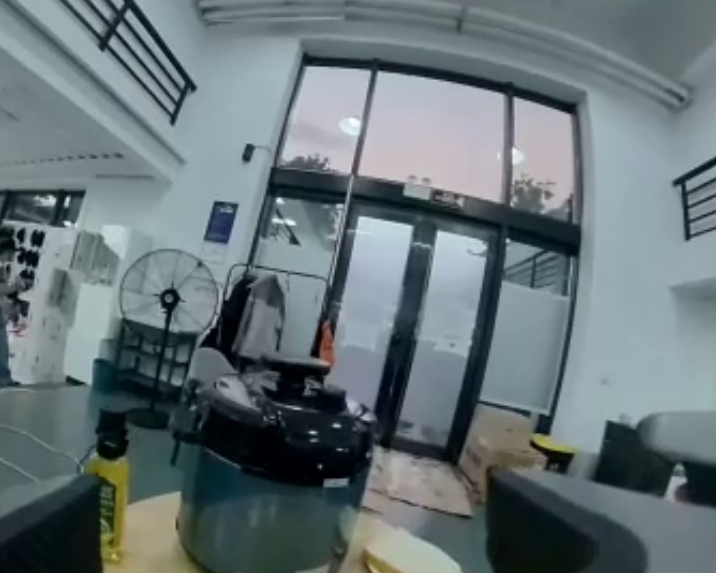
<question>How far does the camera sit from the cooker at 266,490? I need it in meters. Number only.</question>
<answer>0.28</answer>
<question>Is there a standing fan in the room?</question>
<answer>Yes, a black standing fan is on the left side of the room.</answer>
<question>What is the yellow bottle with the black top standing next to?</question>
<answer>It is standing to the left of the large pot-like appliance with the shiny black lid.</answer>
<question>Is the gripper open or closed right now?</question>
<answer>The gripper is open, with its two dark jaws wide apart.</answer>
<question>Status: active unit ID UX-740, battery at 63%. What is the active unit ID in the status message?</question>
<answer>UX-740</answer>
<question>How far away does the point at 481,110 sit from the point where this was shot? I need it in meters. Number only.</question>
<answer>3.79</answer>
